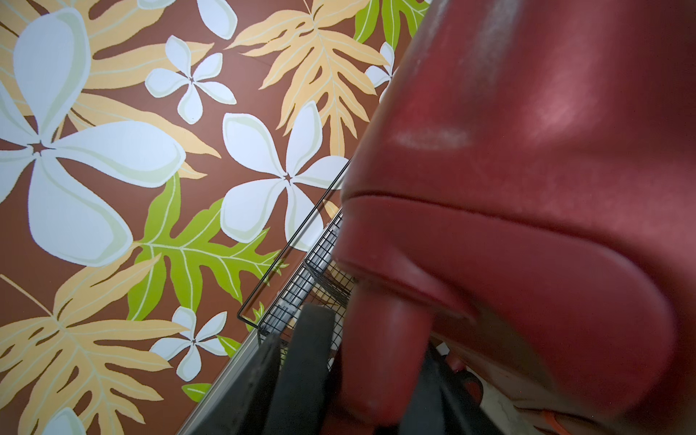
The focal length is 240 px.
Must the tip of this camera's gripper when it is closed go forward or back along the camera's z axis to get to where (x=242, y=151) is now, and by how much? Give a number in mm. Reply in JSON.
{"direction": "forward", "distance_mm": 257}

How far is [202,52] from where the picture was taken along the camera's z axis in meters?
0.322

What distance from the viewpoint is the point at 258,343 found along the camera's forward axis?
0.352 m

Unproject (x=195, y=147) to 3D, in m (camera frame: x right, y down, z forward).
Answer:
(-0.204, -0.086, 0.330)

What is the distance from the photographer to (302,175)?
38.7cm

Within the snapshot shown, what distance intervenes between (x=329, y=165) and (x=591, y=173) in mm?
371

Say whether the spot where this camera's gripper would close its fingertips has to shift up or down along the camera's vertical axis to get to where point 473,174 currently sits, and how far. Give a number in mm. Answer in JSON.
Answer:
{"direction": "up", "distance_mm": 58}

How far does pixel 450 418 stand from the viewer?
63mm

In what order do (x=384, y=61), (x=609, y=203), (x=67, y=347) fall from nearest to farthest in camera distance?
(x=609, y=203) < (x=67, y=347) < (x=384, y=61)

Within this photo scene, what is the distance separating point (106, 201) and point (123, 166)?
4.5 cm

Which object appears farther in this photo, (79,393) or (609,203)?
(79,393)

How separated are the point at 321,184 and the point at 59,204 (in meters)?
0.320

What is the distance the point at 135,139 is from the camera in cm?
30.5

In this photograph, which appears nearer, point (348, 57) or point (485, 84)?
point (485, 84)

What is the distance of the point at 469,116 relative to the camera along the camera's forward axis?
0.055 m

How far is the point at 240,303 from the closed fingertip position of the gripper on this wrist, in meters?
0.329

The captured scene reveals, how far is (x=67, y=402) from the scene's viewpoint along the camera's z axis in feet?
1.007

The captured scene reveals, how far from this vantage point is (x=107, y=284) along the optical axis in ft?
1.017

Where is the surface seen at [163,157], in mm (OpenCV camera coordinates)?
(-239, -70, 318)

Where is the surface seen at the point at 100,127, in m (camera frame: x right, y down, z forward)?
(-0.295, -0.098, 0.292)

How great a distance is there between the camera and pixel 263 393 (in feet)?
0.237

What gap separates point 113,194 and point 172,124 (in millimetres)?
109

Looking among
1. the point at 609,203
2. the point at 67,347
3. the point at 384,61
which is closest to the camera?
the point at 609,203

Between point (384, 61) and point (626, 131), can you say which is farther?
point (384, 61)

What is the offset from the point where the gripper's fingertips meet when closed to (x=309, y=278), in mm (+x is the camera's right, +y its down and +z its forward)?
(-59, 43, 292)

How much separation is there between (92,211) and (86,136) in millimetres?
83

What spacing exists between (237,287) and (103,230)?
0.576 feet
